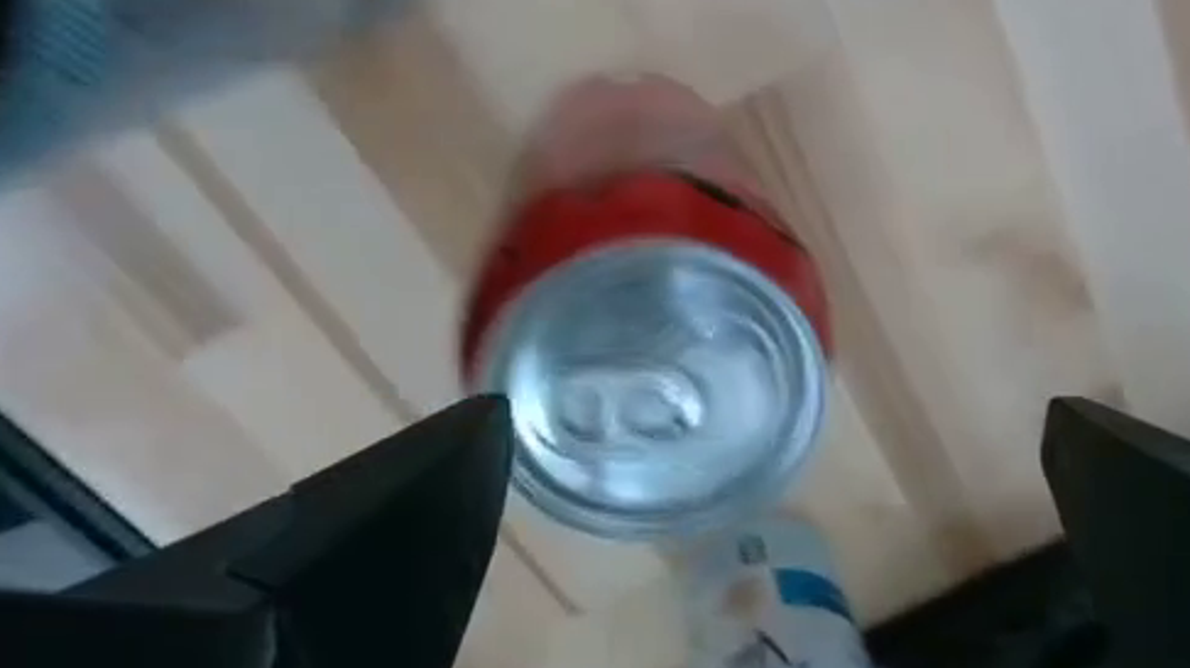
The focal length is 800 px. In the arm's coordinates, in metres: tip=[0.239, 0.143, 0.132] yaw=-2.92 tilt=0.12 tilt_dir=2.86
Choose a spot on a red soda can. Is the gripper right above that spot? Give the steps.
Red soda can: at (647, 375)
Spot straight below the gripper: (765, 369)
Error right in the image ≈ -0.018 m
Error up in the image ≈ 0.001 m
Image right, in the arm's axes = (cos(yaw), sin(yaw)) = (cos(-2.92), sin(-2.92)) = (-0.976, -0.220)
Image up, in the arm's axes = (-sin(yaw), cos(yaw)) = (0.220, -0.976)
Move = error right × image right + error up × image up = -0.018 × (-0.976, -0.220) + 0.001 × (0.220, -0.976) = (0.018, 0.003) m
Target = tip + move = (0.239, 0.143) + (0.018, 0.003) = (0.257, 0.146) m
Distance to move = √(0.018² + 0.003²) = 0.018 m
Lined up (within 0.02 m)? 0.018 < 0.02, so yes
